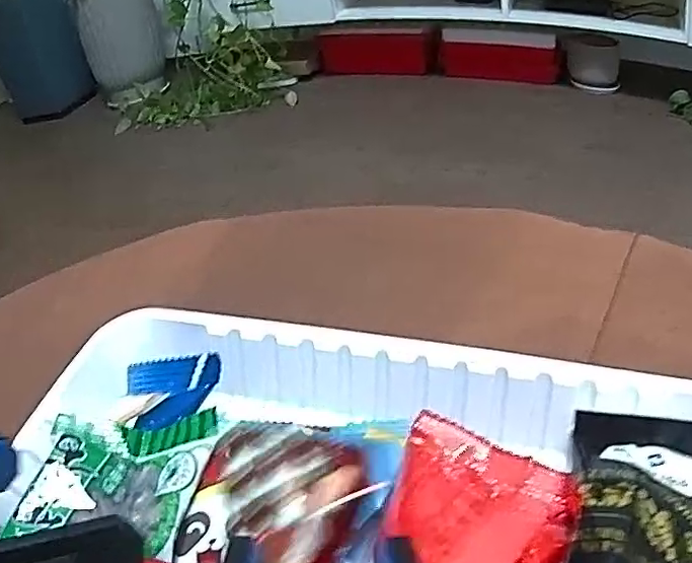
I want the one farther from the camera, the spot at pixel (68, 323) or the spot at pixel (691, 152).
The spot at pixel (691, 152) is more distant.

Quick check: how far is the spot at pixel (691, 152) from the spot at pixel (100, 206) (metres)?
I'd say 1.39 meters.

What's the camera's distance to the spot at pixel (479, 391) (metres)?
The spot at pixel (479, 391) sits about 0.19 meters away.

